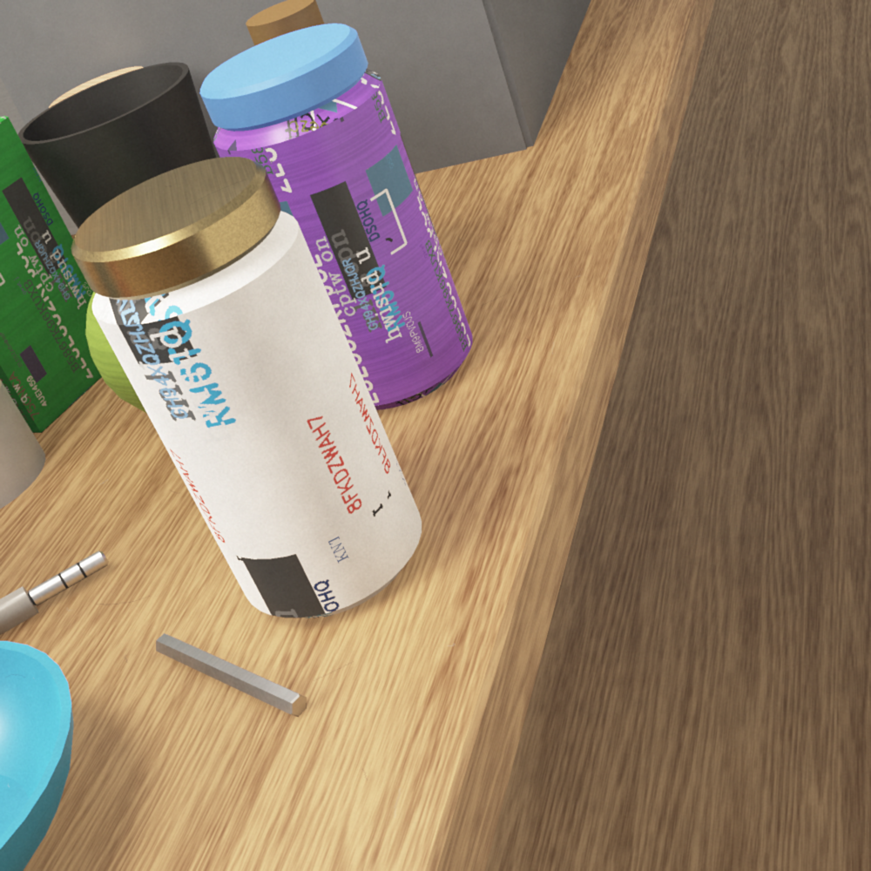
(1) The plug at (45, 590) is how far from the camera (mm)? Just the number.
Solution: 445
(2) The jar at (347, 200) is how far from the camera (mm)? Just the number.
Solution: 435
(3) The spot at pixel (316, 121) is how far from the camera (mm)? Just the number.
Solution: 422
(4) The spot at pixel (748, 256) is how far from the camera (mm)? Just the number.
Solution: 2041
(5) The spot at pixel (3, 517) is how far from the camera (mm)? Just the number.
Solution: 516
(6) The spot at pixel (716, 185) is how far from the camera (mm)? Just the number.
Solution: 2297
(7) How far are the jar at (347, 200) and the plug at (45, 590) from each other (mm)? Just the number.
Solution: 177
